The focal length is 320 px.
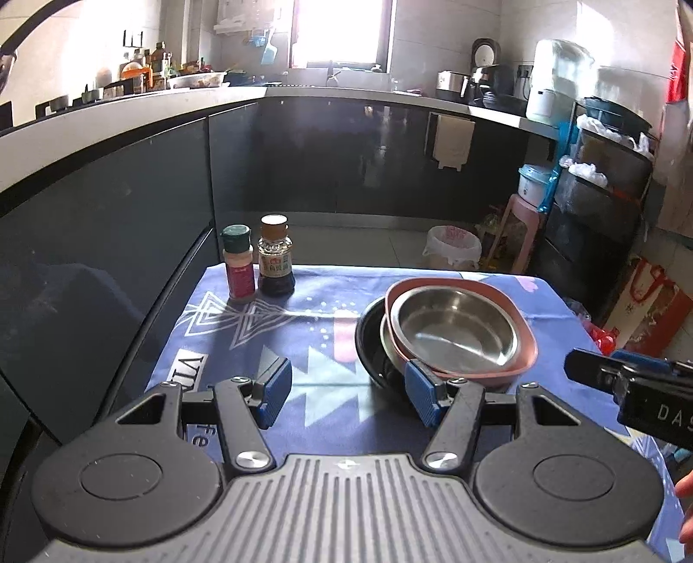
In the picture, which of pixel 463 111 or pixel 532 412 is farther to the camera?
pixel 463 111

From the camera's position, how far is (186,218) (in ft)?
2.205

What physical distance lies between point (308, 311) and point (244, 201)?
0.949m

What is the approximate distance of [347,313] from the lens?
41.2 cm

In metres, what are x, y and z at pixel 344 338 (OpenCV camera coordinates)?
(-0.003, 0.055, 0.375)

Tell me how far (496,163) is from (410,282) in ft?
5.145

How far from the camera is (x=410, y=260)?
1587 mm

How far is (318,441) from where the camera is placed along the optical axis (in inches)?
10.39

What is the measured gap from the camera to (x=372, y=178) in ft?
5.396

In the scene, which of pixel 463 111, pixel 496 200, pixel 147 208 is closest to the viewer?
pixel 147 208

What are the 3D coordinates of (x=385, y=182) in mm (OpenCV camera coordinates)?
(207, -571, 1656)

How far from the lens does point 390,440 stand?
269 millimetres

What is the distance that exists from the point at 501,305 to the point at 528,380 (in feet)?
0.344

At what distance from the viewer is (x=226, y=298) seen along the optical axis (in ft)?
1.359

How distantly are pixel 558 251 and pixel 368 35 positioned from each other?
1.776 metres

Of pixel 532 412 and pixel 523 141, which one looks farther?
pixel 523 141

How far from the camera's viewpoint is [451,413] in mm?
81

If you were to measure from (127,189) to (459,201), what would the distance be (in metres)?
1.630

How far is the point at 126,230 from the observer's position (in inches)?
16.77

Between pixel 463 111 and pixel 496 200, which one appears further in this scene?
pixel 496 200

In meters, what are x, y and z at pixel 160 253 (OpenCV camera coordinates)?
(-0.364, -0.072, 0.562)

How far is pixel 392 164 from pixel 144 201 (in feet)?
4.473

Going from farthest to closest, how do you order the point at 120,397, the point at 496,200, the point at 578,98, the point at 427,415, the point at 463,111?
the point at 496,200 → the point at 463,111 → the point at 578,98 → the point at 120,397 → the point at 427,415
